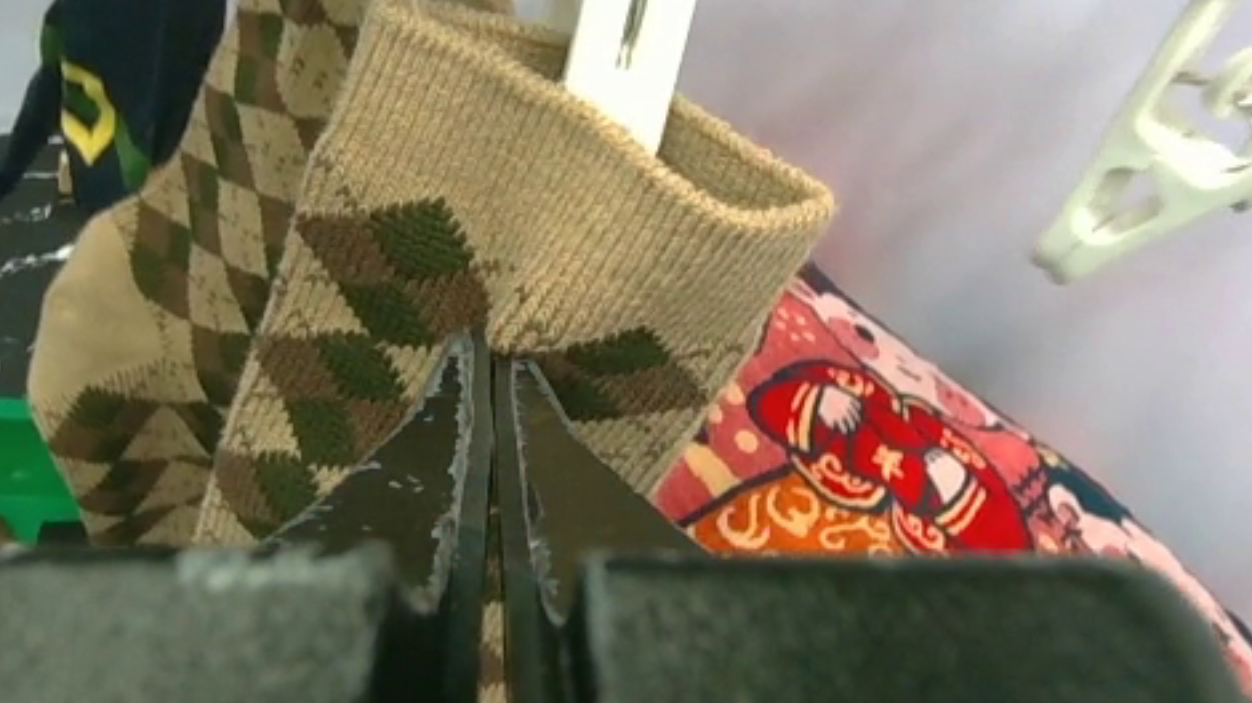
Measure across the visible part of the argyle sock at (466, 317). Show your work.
True size ~ 6.4 cm
Endpoints: (283, 257), (710, 399)
Apparent size = sqrt((710 - 283)**2 + (399 - 257)**2) = 450 px
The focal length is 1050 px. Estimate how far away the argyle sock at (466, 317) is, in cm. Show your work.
Distance = focal length * true size / apparent size = 1050 * 6.4 / 450 = 14.9 cm
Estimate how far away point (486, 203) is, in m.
0.137
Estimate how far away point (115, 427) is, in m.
0.268
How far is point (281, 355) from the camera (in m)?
0.160
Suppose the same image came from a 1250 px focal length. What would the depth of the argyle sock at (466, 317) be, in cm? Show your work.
Distance = focal length * true size / apparent size = 1250 * 6.4 / 450 = 17.8 cm
